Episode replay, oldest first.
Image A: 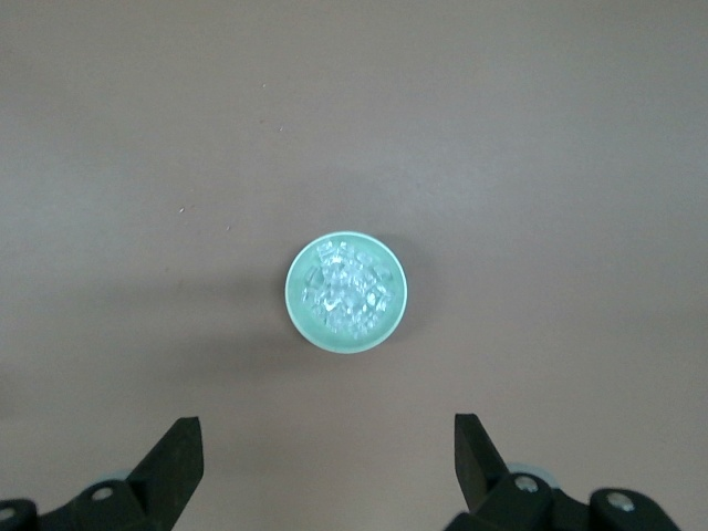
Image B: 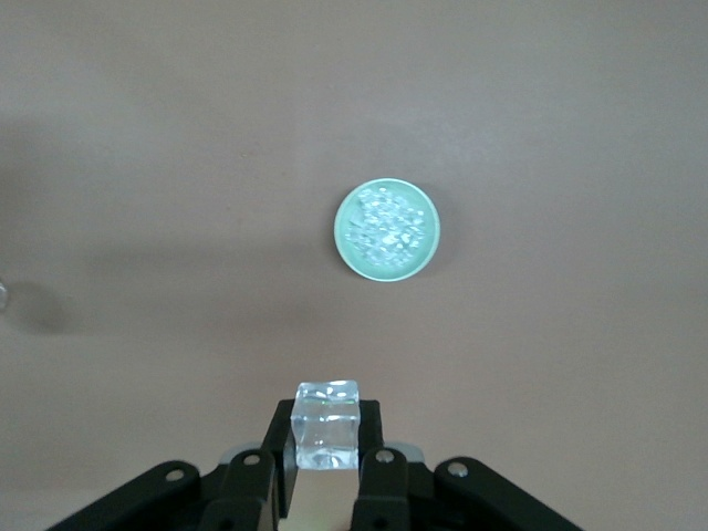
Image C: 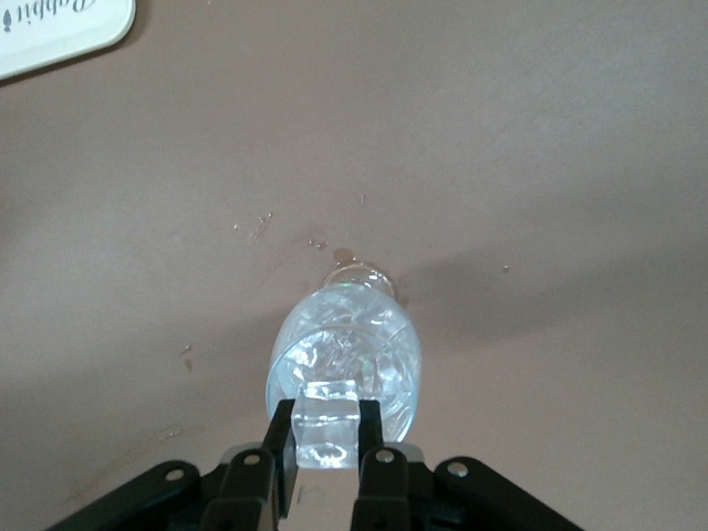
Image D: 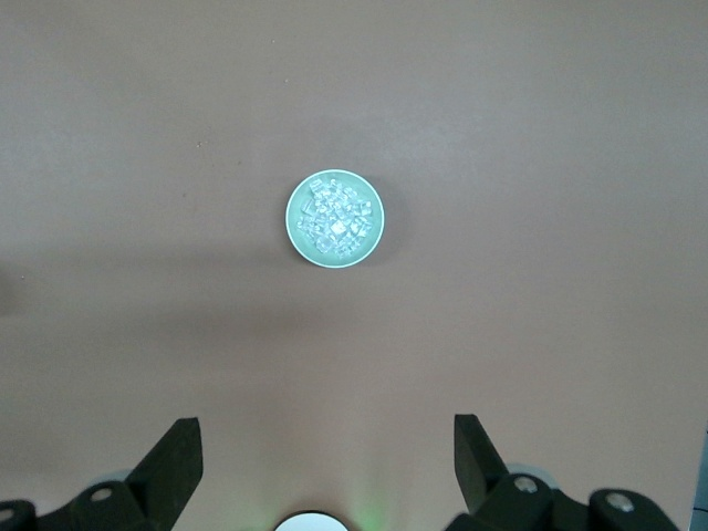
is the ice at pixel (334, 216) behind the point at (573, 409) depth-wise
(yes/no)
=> No.
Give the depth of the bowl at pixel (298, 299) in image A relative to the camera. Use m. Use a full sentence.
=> From the look of it, the bowl at pixel (298, 299) in image A is 0.486 m from the camera.
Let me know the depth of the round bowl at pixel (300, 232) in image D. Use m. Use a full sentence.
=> Along the camera's viewing axis, the round bowl at pixel (300, 232) in image D is 0.604 m out.
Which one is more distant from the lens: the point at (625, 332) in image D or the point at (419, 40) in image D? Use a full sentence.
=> Depth comparison of the point at (625, 332) in image D and the point at (419, 40) in image D: the farther is the point at (625, 332) in image D.
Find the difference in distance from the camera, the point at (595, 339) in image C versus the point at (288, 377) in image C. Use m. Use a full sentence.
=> How much farther the point at (595, 339) in image C is than the point at (288, 377) in image C from the camera: 0.193 m.
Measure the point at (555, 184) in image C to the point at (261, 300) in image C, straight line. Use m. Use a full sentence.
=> The distance separating the point at (555, 184) in image C and the point at (261, 300) in image C is roughly 0.269 m.
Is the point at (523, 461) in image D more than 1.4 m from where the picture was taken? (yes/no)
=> No.
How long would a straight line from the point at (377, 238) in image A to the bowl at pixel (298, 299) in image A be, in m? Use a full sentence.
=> The distance from the point at (377, 238) in image A to the bowl at pixel (298, 299) in image A is 0.120 m.
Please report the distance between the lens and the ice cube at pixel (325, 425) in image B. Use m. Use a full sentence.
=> Looking through the camera, the ice cube at pixel (325, 425) in image B is about 0.138 m away.
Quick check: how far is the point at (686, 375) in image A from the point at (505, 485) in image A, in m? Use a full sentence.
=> A straight line from the point at (686, 375) in image A to the point at (505, 485) in image A would be 0.572 m long.
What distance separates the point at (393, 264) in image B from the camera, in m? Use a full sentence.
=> The distance between the lens and the point at (393, 264) in image B is 0.584 m.
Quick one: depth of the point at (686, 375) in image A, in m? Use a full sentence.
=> The distance from the camera to the point at (686, 375) in image A comes out to 0.529 m.
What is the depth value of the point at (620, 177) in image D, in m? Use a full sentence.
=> The camera is separated from the point at (620, 177) in image D by 0.638 m.
